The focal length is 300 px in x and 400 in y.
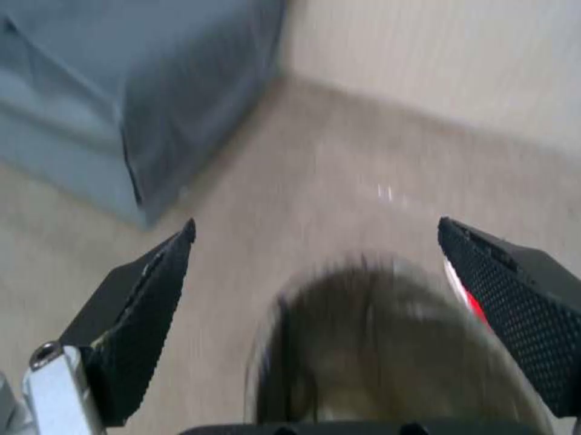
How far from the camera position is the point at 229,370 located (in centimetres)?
52.7

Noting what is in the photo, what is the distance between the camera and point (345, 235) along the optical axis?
0.737m

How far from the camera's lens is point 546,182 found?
95.2 cm

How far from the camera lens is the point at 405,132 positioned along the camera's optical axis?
41.25 inches

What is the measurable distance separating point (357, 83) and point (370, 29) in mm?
159

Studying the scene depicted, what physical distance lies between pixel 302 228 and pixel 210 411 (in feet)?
1.216

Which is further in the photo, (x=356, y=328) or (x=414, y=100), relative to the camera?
(x=414, y=100)

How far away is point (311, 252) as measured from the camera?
694 mm

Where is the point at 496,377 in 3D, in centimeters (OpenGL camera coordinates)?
(19.3, -10.9, -27.7)

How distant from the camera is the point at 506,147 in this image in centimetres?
105.2

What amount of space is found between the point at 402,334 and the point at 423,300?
4.1cm

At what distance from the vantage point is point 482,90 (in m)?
1.046

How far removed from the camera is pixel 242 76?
0.817m

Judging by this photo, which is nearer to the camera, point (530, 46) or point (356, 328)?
point (356, 328)

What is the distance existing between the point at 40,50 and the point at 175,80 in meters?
0.212

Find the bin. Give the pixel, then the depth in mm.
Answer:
(388, 350), 348 mm

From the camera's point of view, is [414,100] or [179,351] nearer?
[179,351]

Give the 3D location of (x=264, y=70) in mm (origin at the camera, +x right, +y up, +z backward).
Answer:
(-82, 357, -938)
